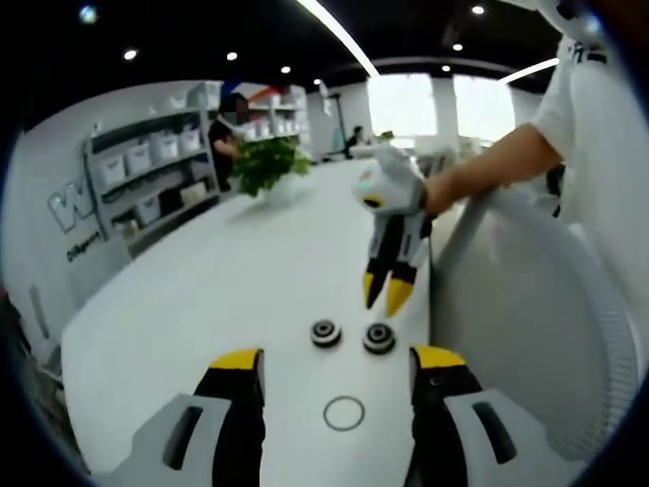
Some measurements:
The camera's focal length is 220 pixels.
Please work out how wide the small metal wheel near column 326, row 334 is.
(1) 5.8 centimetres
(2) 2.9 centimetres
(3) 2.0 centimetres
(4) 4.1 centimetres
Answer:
(4) 4.1 centimetres
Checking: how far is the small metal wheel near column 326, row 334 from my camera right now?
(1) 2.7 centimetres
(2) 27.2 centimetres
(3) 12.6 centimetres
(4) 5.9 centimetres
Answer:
(2) 27.2 centimetres
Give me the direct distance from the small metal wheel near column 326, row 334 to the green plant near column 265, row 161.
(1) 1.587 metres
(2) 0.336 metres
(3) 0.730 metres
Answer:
(3) 0.730 metres
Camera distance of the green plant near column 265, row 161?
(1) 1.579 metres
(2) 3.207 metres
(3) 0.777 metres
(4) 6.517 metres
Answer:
(3) 0.777 metres
